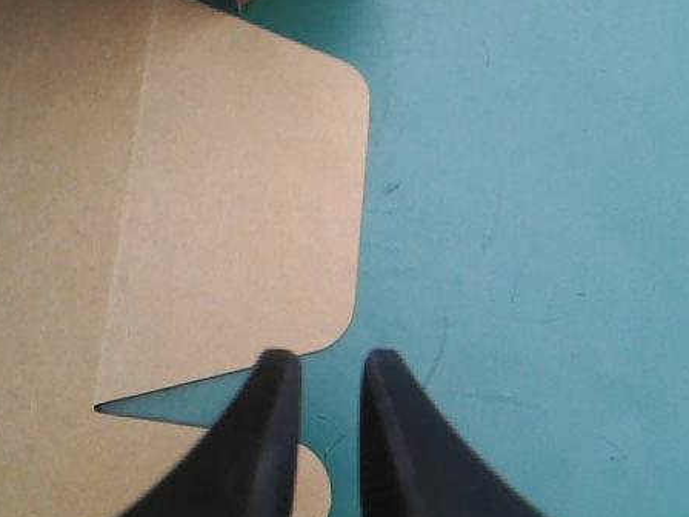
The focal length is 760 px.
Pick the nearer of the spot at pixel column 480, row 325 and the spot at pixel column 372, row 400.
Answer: spot at pixel column 372, row 400
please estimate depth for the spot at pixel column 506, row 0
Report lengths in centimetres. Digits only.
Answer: 33.5
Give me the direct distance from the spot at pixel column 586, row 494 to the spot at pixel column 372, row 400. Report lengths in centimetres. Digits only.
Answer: 22.9
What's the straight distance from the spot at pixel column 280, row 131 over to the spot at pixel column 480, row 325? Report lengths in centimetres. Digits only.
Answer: 11.5
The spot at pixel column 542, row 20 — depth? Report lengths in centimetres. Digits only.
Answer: 33.4
